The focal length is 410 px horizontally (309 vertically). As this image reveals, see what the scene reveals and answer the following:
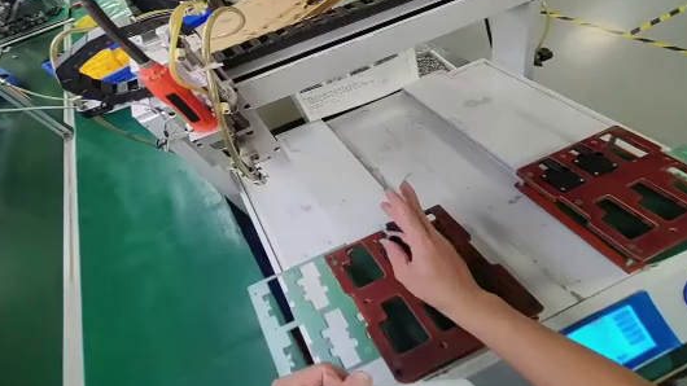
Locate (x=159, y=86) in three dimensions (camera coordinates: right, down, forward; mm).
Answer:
(-206, -152, 421)

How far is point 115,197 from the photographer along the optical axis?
121.2 centimetres

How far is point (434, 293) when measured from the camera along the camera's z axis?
51.2 centimetres

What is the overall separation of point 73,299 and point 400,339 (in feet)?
2.676

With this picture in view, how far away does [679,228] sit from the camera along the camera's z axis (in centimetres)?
60.8

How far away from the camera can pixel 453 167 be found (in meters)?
0.818

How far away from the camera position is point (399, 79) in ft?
2.993

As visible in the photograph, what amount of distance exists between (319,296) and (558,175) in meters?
0.455

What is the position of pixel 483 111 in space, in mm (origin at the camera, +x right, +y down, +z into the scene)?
(296, -227, 857)

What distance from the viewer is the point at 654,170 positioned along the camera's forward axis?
0.647 meters

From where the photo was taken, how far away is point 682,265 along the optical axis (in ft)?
2.286

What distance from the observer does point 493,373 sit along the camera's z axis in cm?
65.6

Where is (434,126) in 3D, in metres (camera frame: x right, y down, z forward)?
(0.198, -0.190, 0.886)

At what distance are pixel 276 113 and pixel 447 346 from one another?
0.857 m

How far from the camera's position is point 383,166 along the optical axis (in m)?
0.853
